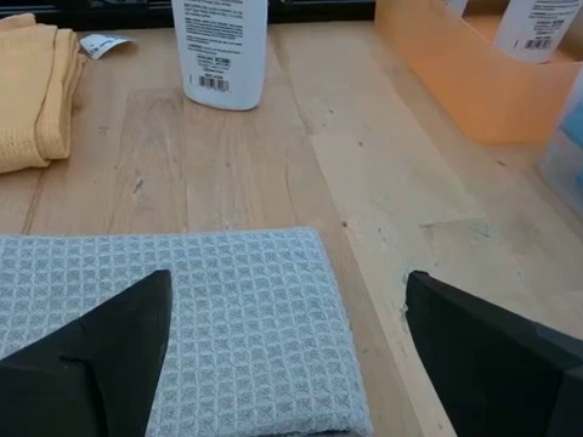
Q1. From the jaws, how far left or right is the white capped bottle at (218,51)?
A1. left by 1.5 in

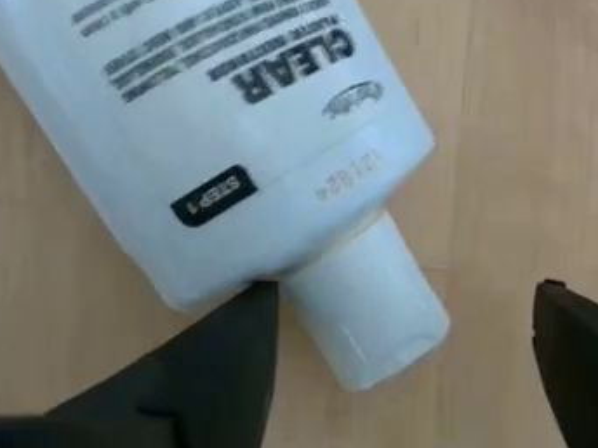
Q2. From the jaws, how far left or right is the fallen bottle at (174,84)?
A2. left by 1.5 in

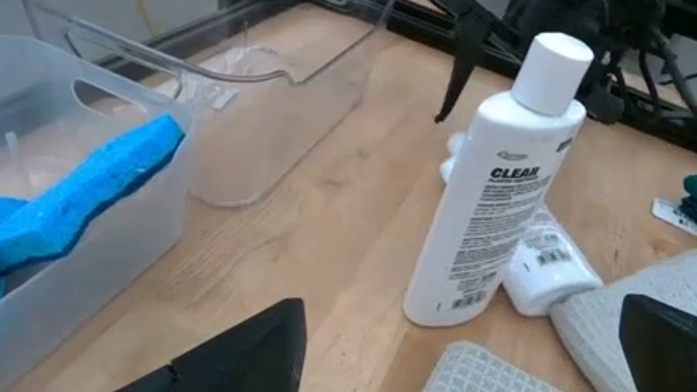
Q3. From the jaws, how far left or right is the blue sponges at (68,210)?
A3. left by 6.5 in

